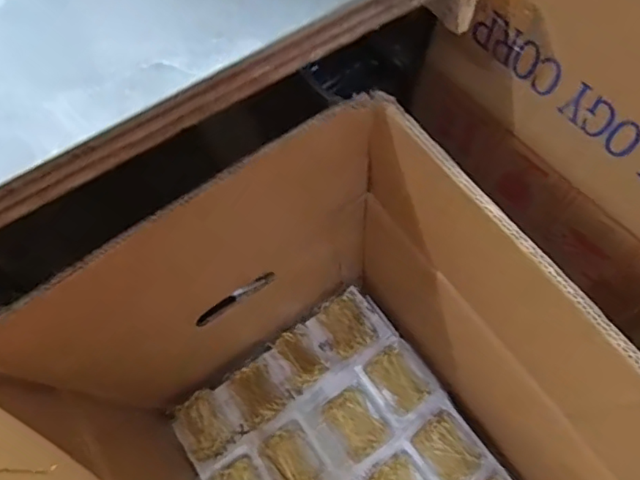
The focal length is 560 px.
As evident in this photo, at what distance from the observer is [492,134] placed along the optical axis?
46.5 centimetres

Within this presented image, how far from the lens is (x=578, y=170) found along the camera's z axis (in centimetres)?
41.3

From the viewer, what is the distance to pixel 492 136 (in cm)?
46.5

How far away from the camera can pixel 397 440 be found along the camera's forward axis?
639 millimetres

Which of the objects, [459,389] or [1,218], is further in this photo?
[459,389]

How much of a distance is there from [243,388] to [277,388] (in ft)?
0.14

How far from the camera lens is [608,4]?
31.5 cm

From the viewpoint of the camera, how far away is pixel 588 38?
0.34 m

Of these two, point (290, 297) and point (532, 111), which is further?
point (290, 297)

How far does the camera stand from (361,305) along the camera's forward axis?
2.312 feet

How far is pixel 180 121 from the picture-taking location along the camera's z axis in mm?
312

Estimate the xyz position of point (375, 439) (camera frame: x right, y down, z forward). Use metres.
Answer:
(0.063, 0.227, 0.638)

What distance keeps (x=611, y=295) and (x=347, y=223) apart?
237 millimetres

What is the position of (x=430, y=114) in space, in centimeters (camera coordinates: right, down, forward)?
(10.1, -11.4, 51.1)

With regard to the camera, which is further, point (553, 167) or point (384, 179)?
point (384, 179)

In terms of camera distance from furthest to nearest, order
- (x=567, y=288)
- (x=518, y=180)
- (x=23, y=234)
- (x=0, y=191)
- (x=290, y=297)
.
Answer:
(x=290, y=297), (x=518, y=180), (x=23, y=234), (x=567, y=288), (x=0, y=191)

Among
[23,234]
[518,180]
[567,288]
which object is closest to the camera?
[567,288]

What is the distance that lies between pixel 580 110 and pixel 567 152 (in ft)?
0.13

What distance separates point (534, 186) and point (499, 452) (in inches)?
14.50

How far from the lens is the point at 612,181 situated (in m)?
0.39

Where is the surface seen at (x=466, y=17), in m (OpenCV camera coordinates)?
(0.104, -0.158, 0.398)

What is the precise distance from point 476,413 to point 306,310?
240 millimetres

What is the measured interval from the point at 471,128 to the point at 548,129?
0.269 ft
